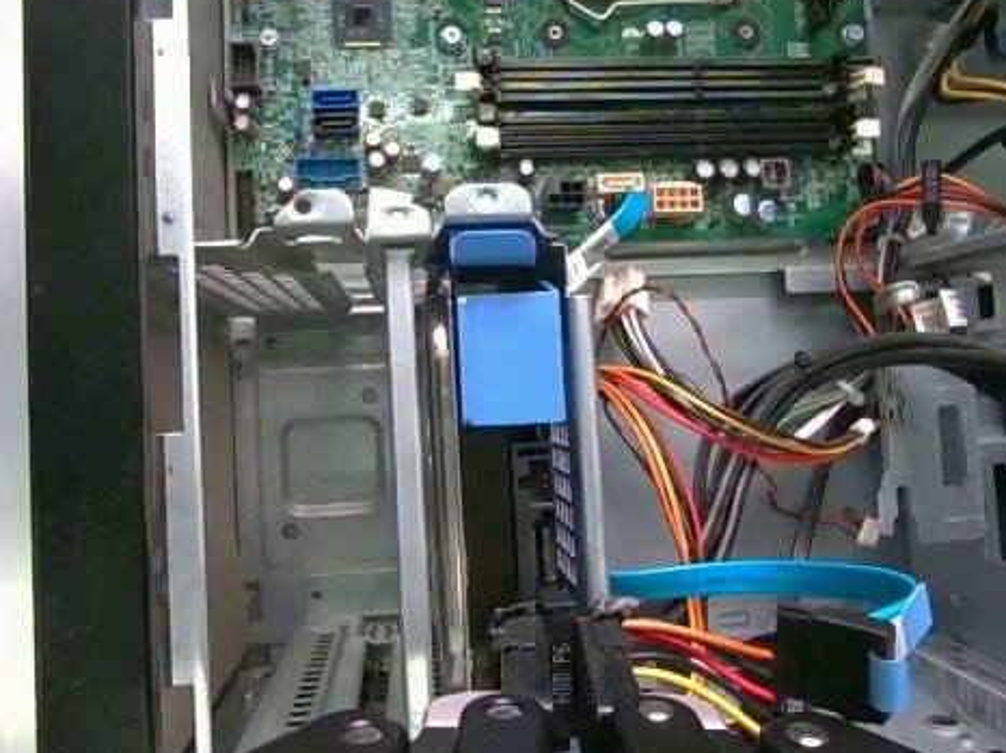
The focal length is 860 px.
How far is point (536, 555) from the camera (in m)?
0.175
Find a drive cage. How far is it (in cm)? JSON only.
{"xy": [318, 447], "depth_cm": 32.2}
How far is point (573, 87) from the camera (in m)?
0.322
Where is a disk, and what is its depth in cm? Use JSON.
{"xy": [512, 348], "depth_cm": 17.3}
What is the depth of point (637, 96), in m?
0.324
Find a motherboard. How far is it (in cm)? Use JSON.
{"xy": [674, 121], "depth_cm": 32.5}
